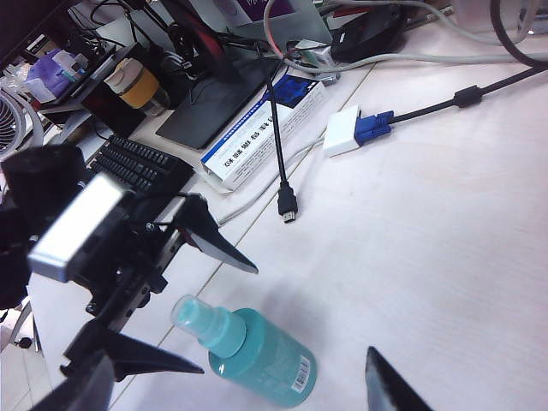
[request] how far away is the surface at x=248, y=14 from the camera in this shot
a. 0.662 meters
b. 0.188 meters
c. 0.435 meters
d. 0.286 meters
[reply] a
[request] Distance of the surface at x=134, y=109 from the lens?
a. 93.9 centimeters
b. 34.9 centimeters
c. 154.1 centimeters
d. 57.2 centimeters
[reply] a
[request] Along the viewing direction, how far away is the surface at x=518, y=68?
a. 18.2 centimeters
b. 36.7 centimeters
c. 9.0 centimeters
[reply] b
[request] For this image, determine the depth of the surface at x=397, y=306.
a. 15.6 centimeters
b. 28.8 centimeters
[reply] b
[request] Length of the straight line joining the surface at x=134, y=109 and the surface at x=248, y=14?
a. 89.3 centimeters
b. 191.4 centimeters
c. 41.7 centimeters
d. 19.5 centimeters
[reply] c
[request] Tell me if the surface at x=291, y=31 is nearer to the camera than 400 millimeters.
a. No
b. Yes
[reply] a
